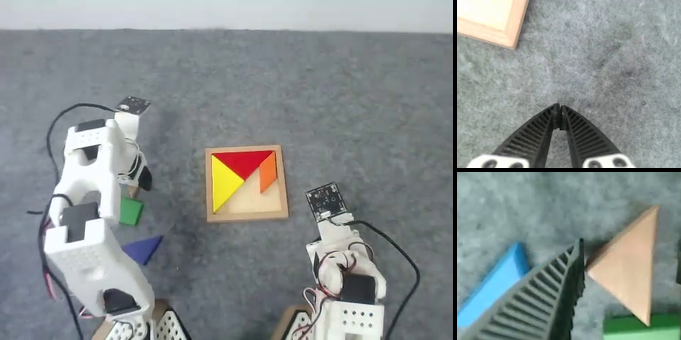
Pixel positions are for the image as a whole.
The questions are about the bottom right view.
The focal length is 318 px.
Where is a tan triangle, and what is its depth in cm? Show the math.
Location: (626, 266)
Opposite edges: (587, 260), (652, 265)
Size in the image = √((652 - 587)² + (265 - 260)²) = 65 px
Actual size ≈ 2.4 cm
Depth = focal length × actual size / size in the image = 318 × 2.4 / 65 = 11.7 cm
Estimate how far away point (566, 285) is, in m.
0.100
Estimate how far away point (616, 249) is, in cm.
11.3
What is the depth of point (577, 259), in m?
0.110
